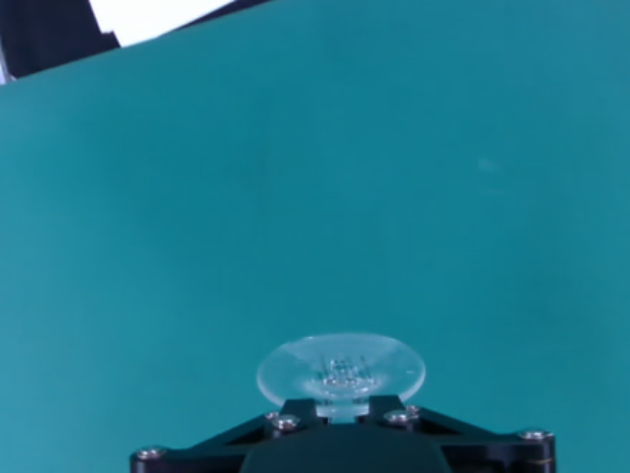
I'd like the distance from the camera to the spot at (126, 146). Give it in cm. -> 44.1
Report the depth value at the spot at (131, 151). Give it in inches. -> 17.4
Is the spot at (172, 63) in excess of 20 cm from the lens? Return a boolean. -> true
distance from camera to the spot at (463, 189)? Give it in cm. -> 42.3
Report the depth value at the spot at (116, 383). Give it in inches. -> 16.6
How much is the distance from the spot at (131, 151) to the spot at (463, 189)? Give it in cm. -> 22.3
